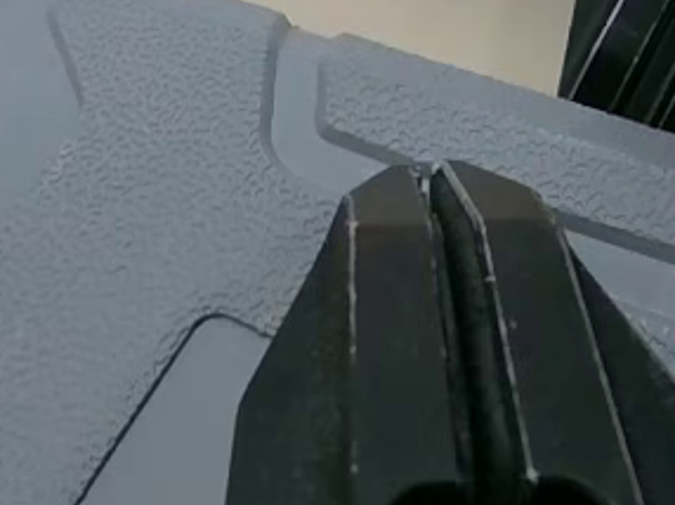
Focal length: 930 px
The distance from the camera to pixel (529, 383) is 0.062 metres.
Measured from the camera, the lid at pixel (100, 359) is 0.098 metres away.
The lid at pixel (100, 359) lies at a distance from pixel (428, 227) of about 0.042 metres.
The depth of pixel (428, 227) is 0.076 metres.
Pixel (510, 333) appears at a camera distance of 0.065 metres.
By my estimate, pixel (230, 204) is 0.107 metres from the camera.
Pixel (638, 440) appears at a camera distance of 0.060 metres.
